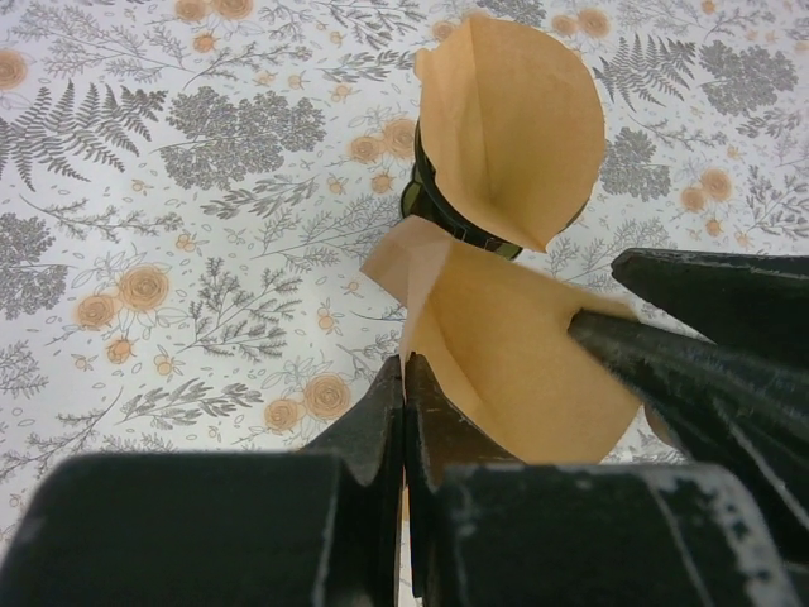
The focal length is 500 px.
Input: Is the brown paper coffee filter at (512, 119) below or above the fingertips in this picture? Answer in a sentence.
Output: The brown paper coffee filter at (512, 119) appears above the fingertips in the picture.
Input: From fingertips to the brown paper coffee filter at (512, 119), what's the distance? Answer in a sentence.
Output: Distance from the claw tips to the brown paper coffee filter at (512, 119) is estimated at 196 millimetres.
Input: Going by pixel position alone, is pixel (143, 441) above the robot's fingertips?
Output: No.
